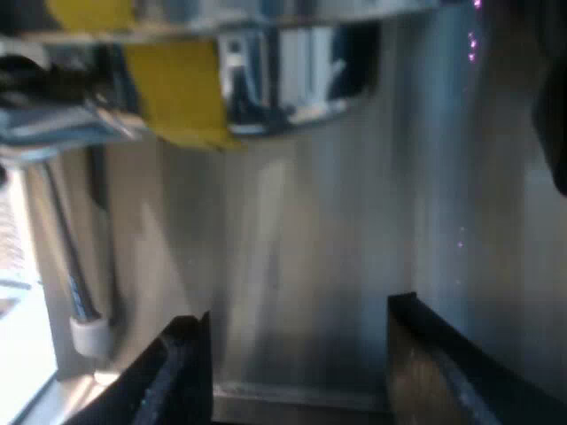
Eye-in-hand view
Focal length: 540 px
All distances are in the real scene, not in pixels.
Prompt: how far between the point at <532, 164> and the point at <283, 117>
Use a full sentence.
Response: The segment joining the point at <532, 164> and the point at <283, 117> has a length of 106mm.

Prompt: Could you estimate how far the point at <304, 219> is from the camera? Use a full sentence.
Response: The point at <304, 219> appears at a camera distance of 185mm.

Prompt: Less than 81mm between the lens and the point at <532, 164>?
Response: No.

